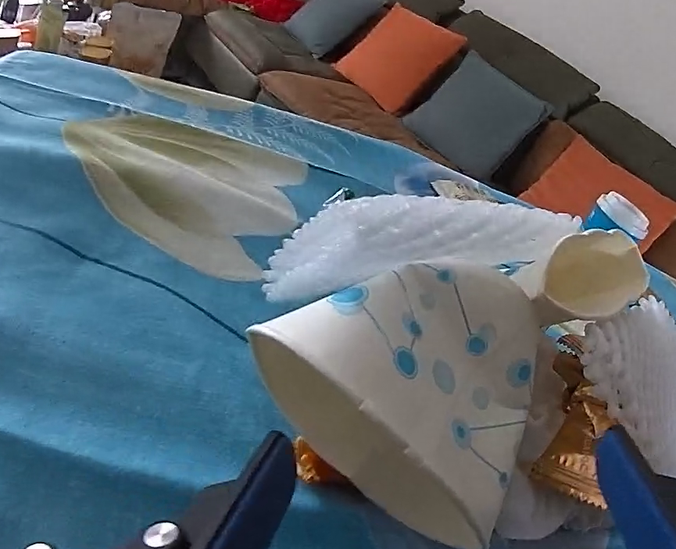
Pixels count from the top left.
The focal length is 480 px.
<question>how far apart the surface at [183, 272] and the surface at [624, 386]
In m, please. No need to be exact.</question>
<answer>0.17 meters</answer>
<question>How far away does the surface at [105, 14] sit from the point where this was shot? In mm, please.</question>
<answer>849 millimeters</answer>
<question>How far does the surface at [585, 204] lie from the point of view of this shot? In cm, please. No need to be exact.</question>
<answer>126 centimeters</answer>
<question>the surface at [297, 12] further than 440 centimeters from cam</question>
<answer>no</answer>
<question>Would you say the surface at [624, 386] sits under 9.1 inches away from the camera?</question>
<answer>yes</answer>
